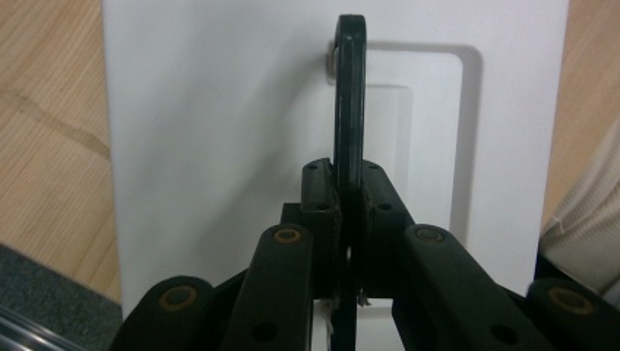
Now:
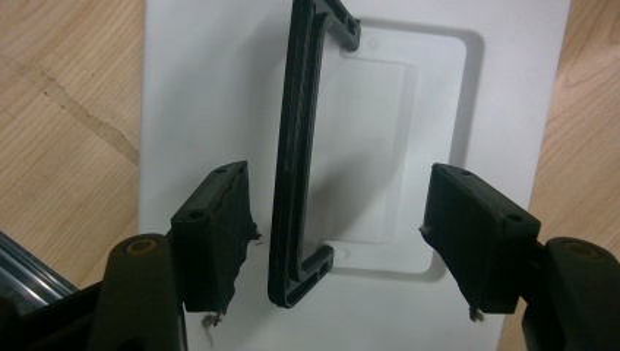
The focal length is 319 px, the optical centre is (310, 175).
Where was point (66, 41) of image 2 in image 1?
[34, 64]
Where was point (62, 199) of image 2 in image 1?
[48, 201]
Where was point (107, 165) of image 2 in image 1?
[85, 165]
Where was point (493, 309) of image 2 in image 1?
on the gripper
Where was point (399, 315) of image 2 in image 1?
hidden
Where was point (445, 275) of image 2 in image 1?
hidden
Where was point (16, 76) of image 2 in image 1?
out of view
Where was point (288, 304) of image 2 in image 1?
moved
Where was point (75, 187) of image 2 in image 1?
[58, 189]
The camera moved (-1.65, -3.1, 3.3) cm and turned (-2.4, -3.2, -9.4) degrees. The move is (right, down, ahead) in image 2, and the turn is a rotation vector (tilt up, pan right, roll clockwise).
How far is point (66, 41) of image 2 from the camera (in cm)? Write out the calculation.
Same point in image 1: (34, 64)
Lens distortion: small
Corrected for the turn = (34, 64) rotated by (2.4, 3.2, 9.4) degrees = (81, 13)
Disparity in y = 13 − 41 = -28 px
Pixels from centre = 13 − 175 = -162 px
Depth = (focal length × move down − pixels from centre × move ahead) / disparity = (319 × (-3.1) − (-162) × 3.3) / (-28) = (-988.9 − (-534.6)) / (-28) = -454.3 / (-28) = 16.2 cm
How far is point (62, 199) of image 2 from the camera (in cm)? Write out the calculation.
Same point in image 1: (48, 201)
Lens distortion: small
Corrected for the turn = (48, 201) rotated by (2.4, 3.2, 9.4) degrees = (77, 147)
Disparity in y = 147 − 199 = -52 px
Pixels from centre = 147 − 175 = -28 px
Depth = (focal length × move down − pixels from centre × move ahead) / disparity = (319 × (-3.1) − (-28) × 3.3) / (-52) = (-988.9 − (-92.4)) / (-52) = -896.5 / (-52) = 17.2 cm
